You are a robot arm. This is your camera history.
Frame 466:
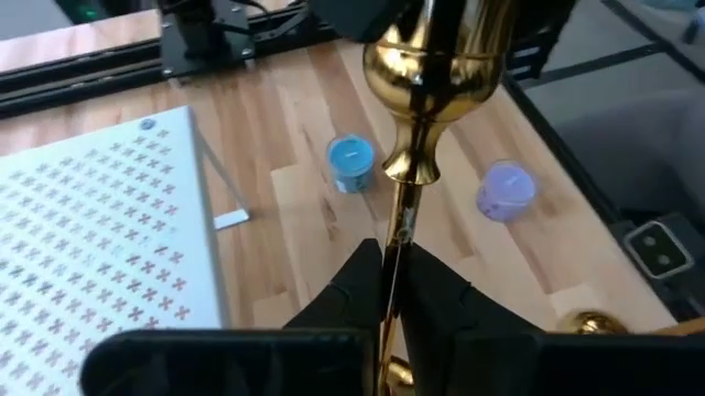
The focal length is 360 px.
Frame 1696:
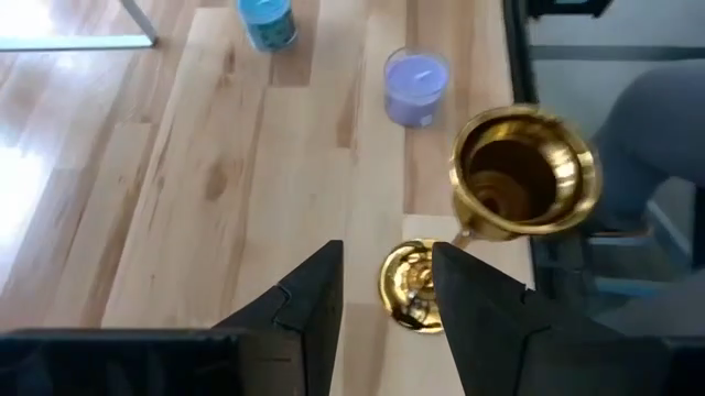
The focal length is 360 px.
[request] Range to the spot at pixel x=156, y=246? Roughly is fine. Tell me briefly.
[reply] Around 282 millimeters.
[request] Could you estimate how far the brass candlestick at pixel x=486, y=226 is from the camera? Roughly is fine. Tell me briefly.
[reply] 85 millimeters.
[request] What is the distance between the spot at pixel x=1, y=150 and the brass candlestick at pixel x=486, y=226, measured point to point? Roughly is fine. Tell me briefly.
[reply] ~433 millimeters
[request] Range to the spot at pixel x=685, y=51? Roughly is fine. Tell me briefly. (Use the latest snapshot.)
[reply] Its depth is about 1308 millimeters.
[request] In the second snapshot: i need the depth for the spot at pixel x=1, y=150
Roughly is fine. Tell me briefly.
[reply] Its depth is about 325 millimeters.
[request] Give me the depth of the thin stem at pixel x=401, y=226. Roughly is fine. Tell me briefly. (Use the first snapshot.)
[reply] Roughly 93 millimeters from the viewpoint.
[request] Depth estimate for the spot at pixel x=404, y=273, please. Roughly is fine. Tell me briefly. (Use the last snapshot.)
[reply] Depth: 261 millimeters.
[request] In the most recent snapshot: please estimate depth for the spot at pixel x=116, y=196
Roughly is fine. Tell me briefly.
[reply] I'd say 301 millimeters.
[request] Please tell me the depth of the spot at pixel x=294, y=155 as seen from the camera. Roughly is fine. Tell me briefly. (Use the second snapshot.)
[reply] Somewhere near 306 millimeters.
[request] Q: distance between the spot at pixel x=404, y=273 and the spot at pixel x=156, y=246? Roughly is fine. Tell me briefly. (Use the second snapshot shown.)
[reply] approx 196 millimeters
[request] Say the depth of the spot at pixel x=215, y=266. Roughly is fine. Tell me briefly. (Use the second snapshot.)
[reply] 274 millimeters.
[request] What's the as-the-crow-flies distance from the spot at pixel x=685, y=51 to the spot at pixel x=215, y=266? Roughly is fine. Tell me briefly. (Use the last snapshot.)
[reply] Estimated: 1792 millimeters.
